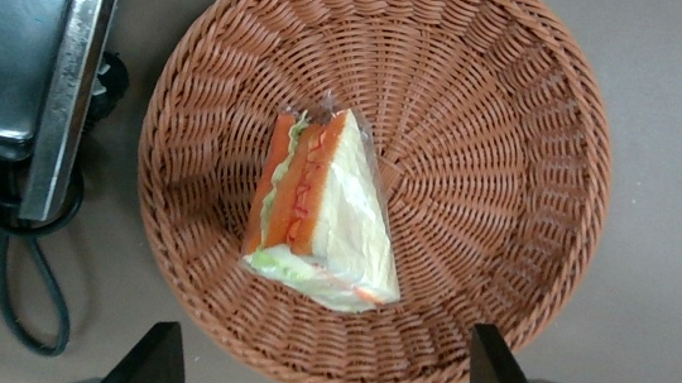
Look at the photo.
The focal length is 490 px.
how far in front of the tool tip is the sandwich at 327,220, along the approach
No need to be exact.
3 in

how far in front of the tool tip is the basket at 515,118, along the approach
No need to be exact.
7 in

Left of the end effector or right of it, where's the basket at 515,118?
Right

